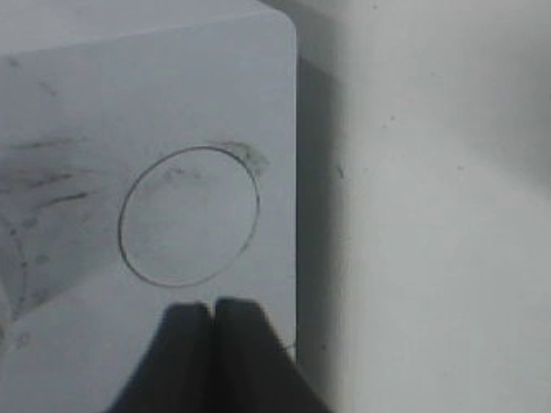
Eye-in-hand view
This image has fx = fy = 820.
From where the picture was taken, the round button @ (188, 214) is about nineteen centimetres away.
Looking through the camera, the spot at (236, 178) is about nineteen centimetres away.
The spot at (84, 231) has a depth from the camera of eighteen centimetres.
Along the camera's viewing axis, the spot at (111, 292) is nineteen centimetres out.
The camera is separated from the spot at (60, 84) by sixteen centimetres.
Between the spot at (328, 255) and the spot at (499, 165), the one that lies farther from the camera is the spot at (328, 255).
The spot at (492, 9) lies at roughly sixteen centimetres from the camera.
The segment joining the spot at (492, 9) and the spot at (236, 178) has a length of seven centimetres.
